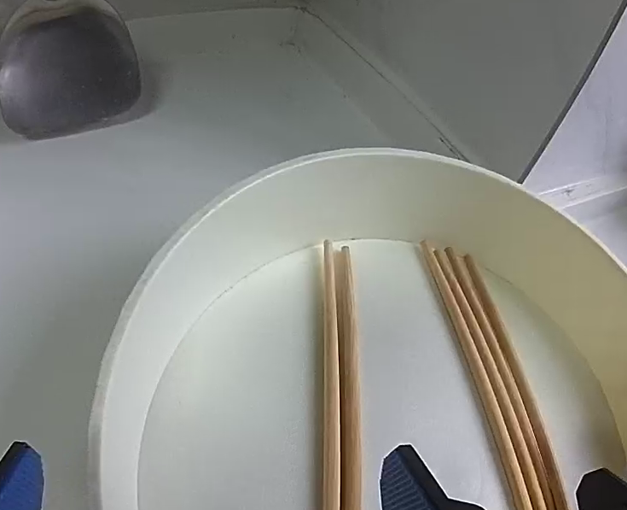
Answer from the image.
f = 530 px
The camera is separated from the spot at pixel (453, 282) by 28.4 cm.
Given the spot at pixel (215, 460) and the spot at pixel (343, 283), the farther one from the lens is the spot at pixel (343, 283).
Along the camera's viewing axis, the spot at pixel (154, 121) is 35.4 cm out.
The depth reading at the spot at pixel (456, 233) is 29.4 cm.
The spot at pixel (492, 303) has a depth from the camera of 28.3 cm.
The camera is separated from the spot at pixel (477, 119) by 33.5 cm.
